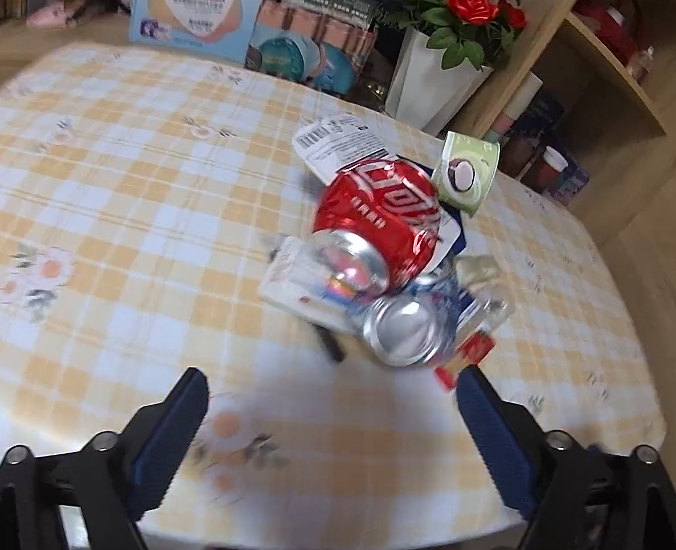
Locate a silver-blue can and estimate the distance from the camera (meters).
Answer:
[404, 333], 0.234 meters

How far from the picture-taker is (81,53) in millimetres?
373

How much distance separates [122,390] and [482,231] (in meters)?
0.448

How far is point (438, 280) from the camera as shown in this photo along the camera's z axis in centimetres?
28.3

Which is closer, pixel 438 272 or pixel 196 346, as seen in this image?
pixel 196 346

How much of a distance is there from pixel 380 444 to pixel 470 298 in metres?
0.162

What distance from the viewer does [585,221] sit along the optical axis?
0.736 meters

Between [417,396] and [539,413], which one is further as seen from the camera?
[539,413]

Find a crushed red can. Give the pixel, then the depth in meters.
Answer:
[378, 213], 0.265 meters

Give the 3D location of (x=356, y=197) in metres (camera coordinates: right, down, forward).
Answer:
(0.014, -0.059, 0.263)

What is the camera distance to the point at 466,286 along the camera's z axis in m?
0.320

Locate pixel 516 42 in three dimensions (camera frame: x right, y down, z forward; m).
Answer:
(0.329, -0.423, 0.475)

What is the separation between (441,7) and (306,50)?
23.3 cm

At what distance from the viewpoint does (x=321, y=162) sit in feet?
0.937

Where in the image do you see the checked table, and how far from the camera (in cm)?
[105, 213], 24.4 cm

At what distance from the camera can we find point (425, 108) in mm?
578

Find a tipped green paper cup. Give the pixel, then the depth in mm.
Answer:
(466,176), 307 mm

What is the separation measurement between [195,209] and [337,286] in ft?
0.461

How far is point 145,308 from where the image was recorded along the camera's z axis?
21.7 cm

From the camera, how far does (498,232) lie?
47.0cm

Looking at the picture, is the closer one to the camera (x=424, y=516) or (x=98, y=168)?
(x=424, y=516)
